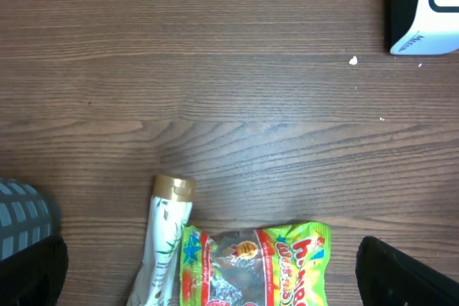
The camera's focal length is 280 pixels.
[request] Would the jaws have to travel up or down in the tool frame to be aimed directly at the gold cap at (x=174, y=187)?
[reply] You'd move down.
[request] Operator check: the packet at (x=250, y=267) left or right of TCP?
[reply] Looks like right.
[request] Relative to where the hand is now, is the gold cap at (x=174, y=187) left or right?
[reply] For the gold cap at (x=174, y=187), it's left.
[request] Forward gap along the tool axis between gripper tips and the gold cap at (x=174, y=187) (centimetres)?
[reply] Something like 18.5 centimetres.
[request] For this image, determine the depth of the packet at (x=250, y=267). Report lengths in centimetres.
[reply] Around 30.6 centimetres.
